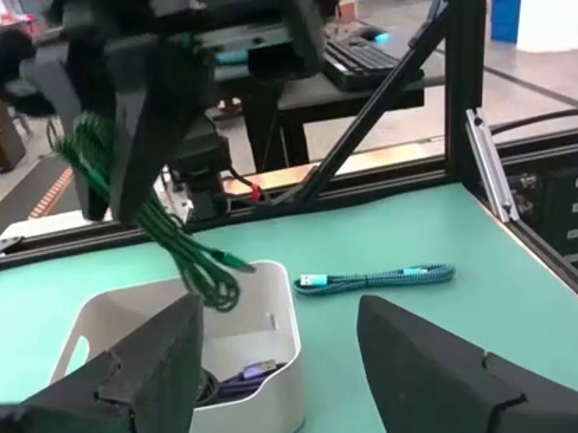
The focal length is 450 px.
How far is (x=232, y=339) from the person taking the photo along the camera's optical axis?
0.478 m

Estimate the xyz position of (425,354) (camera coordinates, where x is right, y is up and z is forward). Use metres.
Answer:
(0.023, -0.023, 0.077)

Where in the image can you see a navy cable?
[245, 380]

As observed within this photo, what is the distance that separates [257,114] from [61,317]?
0.619 m

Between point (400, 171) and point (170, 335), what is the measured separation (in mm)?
680

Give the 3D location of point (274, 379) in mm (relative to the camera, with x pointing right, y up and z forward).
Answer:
(-11, -122, 330)

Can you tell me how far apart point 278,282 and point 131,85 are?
0.988ft

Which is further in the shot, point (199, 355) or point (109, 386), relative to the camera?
point (199, 355)

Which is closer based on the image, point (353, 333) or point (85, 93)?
point (85, 93)

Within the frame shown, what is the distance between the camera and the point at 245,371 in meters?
0.403

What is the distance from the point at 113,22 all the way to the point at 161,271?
19.27 inches

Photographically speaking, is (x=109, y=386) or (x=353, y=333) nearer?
(x=109, y=386)

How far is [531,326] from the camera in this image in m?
0.449

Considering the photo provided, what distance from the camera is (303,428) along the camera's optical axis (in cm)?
37.7

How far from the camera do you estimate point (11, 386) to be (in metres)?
0.473

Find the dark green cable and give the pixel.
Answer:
(157, 228)

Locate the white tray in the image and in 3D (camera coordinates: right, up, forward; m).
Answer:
[273, 403], at (-0.013, -0.144, 0.341)

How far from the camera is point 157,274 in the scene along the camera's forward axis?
636 mm

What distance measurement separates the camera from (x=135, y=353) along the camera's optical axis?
0.232 ft

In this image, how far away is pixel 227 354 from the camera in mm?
459
